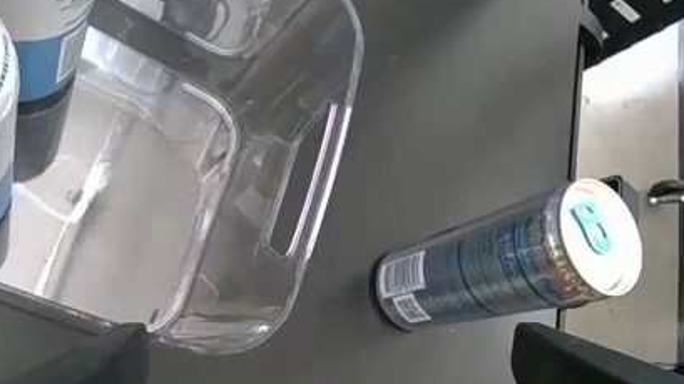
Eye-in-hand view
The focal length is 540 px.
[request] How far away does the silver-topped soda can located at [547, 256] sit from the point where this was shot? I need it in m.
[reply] Its depth is about 0.226 meters.
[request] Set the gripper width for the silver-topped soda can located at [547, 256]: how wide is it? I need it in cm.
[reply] 4.8 centimeters
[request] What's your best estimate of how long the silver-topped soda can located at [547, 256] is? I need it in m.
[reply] 0.137 meters end to end.
